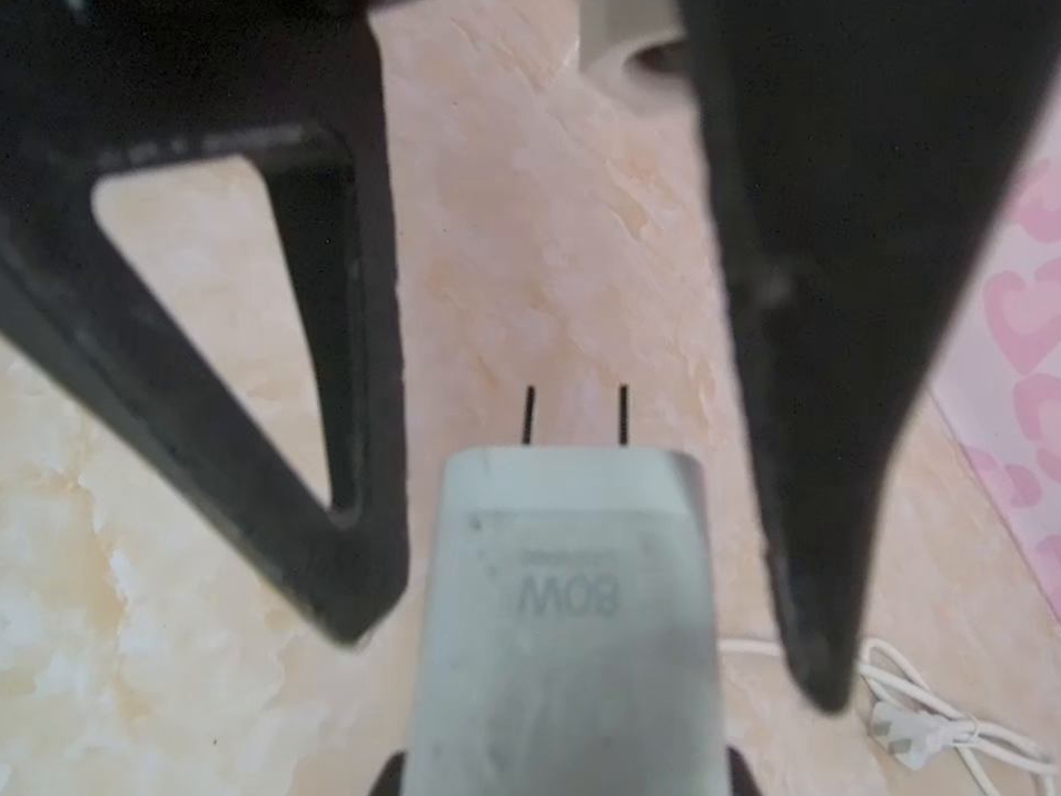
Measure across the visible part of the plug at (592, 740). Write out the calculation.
Physical span: about 2.9 cm
Opposite edges: (408, 740), (724, 740)
Span in pixels = 724 - 408 = 316 px
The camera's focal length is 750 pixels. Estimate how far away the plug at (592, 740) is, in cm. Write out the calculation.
Distance = focal length * physical span / span in pixels = 750 * 2.9 / 316 = 6.9 cm
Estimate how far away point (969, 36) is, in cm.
3.3
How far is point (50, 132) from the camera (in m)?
0.068
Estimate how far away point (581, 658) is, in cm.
7.0
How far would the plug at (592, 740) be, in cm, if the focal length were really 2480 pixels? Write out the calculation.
Distance = focal length * physical span / span in pixels = 2480 * 2.9 / 316 = 22.8 cm
